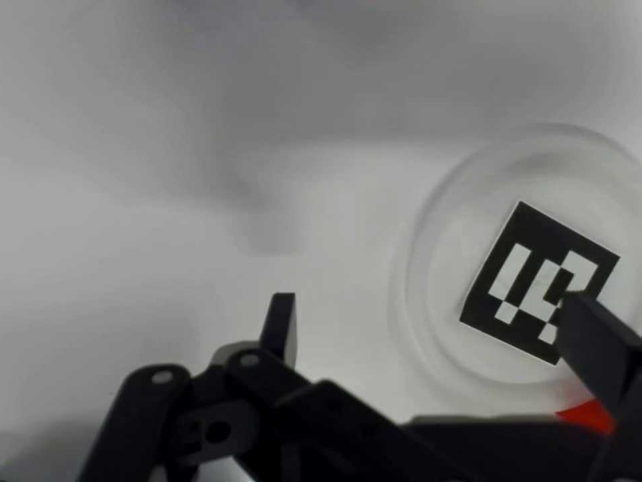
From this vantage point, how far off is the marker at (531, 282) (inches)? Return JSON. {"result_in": 8.1}
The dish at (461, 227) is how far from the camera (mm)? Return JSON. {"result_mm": 198}
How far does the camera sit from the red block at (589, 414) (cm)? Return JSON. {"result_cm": 21.2}
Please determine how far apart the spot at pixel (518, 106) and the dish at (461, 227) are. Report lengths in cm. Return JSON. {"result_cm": 5.2}
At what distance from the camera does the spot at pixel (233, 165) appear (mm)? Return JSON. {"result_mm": 182}
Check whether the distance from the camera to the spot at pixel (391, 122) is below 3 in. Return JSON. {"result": false}
